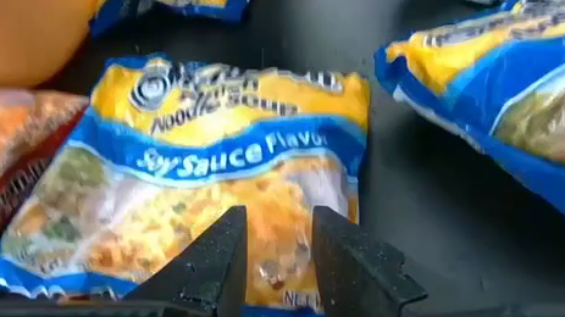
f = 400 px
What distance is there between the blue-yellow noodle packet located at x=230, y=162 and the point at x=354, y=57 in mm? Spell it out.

one hundred millimetres

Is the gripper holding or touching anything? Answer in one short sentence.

The gripper doesn't clearly hold anything; its fingers are in front of a noodle soup packet.

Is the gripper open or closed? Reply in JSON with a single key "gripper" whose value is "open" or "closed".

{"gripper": "open"}

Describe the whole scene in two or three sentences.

Several shiny food packets lie on a dark surface, most of them blue and yellow, with a red and orange one at the left edge. The most visible packet is labelled as soy sauce flavor noodle soup, and a smooth orange object is partly visible in the top left corner. Two black gripper fingers reach in from the bottom of the view.

